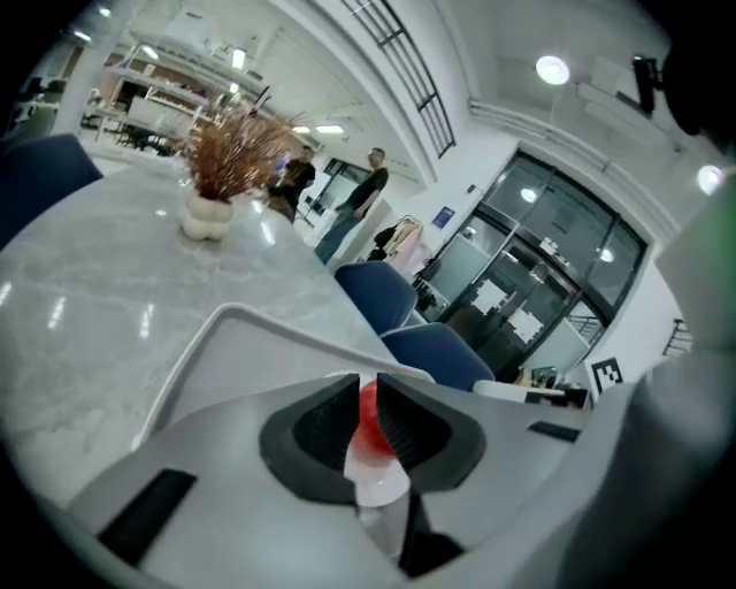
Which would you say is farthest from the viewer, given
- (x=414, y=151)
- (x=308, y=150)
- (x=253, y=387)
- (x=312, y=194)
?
(x=312, y=194)

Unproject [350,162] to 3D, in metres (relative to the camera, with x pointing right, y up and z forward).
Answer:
(-0.528, 4.076, 4.735)

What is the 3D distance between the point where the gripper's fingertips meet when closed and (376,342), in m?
0.280

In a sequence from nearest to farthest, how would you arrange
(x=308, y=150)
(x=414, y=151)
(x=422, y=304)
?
1. (x=308, y=150)
2. (x=414, y=151)
3. (x=422, y=304)

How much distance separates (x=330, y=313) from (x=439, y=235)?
3.309 meters

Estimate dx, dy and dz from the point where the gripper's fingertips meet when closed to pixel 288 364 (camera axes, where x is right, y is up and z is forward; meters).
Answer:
(-0.102, -0.033, 0.078)

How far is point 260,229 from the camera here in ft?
1.494

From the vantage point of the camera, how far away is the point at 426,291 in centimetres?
351.7

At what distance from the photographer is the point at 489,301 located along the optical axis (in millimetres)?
2789

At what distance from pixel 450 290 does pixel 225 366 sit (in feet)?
11.687

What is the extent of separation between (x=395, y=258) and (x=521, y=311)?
8.140 ft

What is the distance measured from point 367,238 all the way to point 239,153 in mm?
3894

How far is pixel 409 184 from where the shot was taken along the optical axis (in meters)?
3.536

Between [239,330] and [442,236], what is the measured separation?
3.474m

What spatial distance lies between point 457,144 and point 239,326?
4.839m

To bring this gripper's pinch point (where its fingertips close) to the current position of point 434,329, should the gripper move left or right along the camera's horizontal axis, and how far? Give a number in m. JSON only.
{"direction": "right", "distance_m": 0.221}

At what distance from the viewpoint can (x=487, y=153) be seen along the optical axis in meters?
2.590

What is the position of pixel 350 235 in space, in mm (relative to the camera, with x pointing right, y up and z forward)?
(-379, 1280, 3805)

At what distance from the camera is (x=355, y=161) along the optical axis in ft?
15.109

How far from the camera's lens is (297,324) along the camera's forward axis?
272mm

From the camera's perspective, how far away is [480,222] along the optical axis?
2.968 m

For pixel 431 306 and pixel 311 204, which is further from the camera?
pixel 311 204

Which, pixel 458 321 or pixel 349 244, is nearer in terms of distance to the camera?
pixel 458 321

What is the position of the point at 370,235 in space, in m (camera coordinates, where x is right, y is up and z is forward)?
(0.091, 1.322, 3.938)

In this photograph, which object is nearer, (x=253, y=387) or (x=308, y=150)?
(x=253, y=387)

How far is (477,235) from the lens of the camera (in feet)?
9.815

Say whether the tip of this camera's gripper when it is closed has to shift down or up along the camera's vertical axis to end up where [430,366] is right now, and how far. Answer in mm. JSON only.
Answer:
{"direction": "down", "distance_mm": 182}
